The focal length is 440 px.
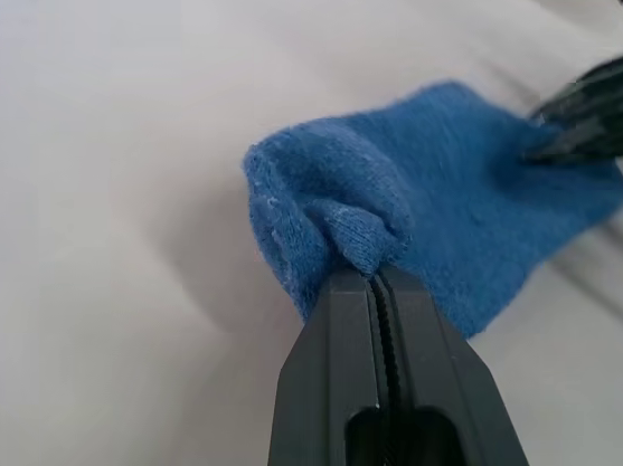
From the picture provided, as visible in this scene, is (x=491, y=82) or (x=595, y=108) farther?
(x=491, y=82)

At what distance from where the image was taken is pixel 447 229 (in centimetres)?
14.4

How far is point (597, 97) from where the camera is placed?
169 millimetres

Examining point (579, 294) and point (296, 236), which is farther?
point (579, 294)

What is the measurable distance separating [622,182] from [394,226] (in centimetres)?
14.8

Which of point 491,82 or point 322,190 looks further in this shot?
point 491,82

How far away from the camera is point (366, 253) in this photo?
9.1 centimetres

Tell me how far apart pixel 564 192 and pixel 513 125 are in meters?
0.034

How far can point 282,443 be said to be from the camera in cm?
5.5

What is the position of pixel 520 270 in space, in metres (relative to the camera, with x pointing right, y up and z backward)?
(0.070, -0.013, -0.145)

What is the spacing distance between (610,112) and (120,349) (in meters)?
0.189

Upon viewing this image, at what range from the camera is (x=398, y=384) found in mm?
61

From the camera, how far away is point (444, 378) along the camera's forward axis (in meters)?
0.061

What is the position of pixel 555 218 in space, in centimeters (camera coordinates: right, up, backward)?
(9.4, 0.6, -16.7)

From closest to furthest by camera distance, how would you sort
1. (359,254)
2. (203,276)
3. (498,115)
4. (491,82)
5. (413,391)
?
(413,391)
(359,254)
(203,276)
(498,115)
(491,82)

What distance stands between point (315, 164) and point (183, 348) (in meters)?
0.061

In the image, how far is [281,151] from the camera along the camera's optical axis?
11.2 cm

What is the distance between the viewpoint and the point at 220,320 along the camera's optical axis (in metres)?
0.126

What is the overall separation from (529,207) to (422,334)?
12.2cm

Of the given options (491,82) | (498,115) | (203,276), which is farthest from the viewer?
(491,82)

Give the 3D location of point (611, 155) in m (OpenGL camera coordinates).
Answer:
(0.122, 0.032, -0.175)

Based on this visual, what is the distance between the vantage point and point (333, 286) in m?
0.080

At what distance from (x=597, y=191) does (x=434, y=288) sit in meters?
0.109
